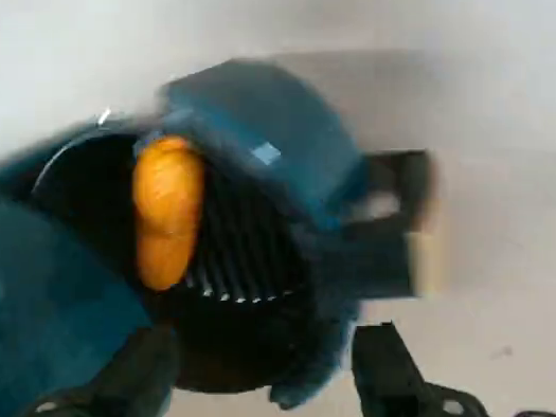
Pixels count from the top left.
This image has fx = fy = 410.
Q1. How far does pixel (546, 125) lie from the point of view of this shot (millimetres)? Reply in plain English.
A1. Depth: 248 mm.

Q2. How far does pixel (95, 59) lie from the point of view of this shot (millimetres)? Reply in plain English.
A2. Depth: 329 mm.

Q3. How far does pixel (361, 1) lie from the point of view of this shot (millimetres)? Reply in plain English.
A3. Depth: 249 mm.

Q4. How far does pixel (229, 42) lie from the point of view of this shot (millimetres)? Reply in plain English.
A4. Depth: 288 mm.

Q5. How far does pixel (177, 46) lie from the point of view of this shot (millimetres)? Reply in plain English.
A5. Depth: 301 mm.

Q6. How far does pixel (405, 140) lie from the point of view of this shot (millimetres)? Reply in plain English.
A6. Depth: 281 mm.

